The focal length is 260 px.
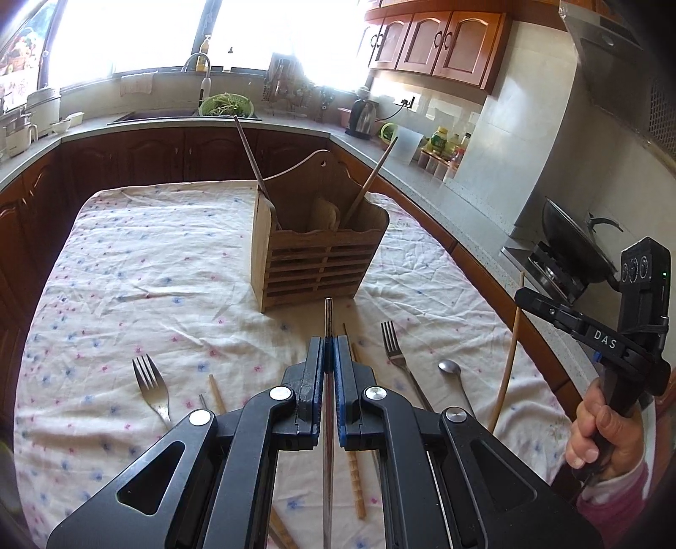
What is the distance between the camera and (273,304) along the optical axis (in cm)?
31.9

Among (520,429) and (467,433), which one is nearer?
(467,433)

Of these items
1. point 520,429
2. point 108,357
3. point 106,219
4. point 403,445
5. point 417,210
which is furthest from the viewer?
point 417,210

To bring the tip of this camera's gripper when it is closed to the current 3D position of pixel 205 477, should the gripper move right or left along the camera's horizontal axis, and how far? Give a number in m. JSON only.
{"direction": "left", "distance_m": 0.029}

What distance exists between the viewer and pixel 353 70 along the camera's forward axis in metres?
1.556

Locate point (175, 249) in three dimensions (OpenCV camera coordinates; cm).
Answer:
(-23.2, -4.3, 35.6)

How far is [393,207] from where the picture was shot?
67.7 centimetres

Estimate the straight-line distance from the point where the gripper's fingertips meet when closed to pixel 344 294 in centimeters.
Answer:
24.3

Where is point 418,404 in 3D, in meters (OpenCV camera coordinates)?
(0.111, 0.151, 0.270)

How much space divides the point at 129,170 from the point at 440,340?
1.401 metres

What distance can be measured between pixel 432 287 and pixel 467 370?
6.96 inches

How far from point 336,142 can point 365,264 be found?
103.6 centimetres

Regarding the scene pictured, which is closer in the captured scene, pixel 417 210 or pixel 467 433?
pixel 467 433

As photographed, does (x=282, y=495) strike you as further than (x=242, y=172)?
No

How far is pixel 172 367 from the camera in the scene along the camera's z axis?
8.89 inches

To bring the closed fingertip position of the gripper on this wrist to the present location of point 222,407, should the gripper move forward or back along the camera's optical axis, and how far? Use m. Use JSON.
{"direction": "forward", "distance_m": 0.083}

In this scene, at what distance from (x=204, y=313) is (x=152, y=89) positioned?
1.700 m

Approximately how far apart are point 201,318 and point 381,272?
0.303 meters

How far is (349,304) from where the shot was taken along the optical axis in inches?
14.61

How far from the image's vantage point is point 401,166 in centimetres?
96.9

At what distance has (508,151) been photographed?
68.3cm

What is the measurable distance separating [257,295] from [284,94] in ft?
4.872

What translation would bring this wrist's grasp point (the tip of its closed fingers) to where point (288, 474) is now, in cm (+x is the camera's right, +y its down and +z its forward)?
(-3.3, 14.1, 5.1)

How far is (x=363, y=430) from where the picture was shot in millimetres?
62

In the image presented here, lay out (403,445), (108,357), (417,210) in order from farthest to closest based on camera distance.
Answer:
(417,210)
(108,357)
(403,445)

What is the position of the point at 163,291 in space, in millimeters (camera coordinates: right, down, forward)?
(-210, 19, 292)

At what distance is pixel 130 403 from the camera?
0.179 metres
